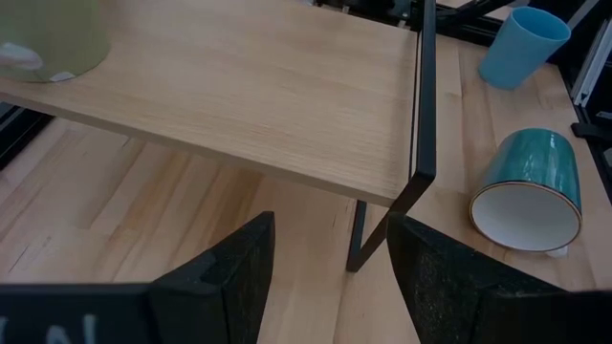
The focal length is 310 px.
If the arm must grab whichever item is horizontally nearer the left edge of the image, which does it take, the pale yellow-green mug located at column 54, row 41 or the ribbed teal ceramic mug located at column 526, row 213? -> The pale yellow-green mug
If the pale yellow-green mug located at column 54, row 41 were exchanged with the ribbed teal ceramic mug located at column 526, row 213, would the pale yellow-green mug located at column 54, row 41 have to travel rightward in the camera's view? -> Yes
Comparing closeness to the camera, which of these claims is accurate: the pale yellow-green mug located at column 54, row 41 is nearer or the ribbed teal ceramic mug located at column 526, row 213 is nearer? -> The pale yellow-green mug is nearer
